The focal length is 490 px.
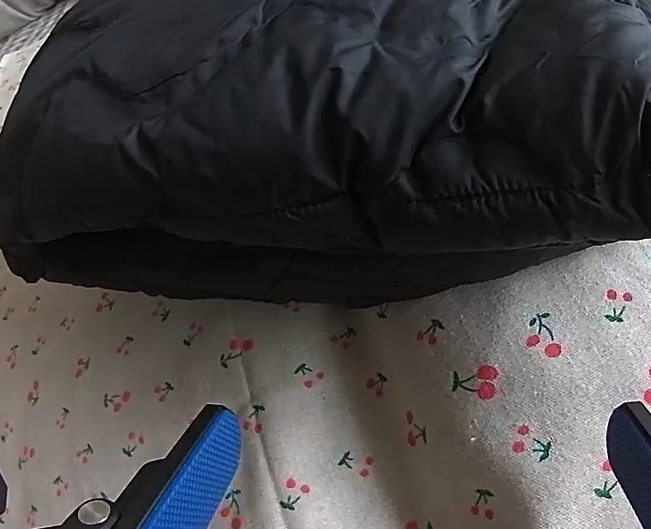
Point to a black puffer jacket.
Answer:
(344, 88)

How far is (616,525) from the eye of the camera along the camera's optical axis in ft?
0.375

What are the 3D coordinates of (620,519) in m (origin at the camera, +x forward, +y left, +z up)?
(0.115, -0.086, -0.080)

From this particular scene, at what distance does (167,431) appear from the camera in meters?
0.186

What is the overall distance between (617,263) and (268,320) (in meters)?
0.140

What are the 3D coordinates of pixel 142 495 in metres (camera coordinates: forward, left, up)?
(0.080, 0.036, -0.042)

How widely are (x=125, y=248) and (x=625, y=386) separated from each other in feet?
0.572

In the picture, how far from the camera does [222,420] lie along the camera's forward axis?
11.4 cm

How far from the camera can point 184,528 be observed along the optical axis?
0.281 feet

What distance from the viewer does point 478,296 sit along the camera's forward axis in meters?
0.170

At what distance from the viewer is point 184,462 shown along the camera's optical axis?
0.094 metres

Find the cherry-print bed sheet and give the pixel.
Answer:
(424, 431)

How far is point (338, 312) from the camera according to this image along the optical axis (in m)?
0.192

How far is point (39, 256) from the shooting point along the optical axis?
16.3cm
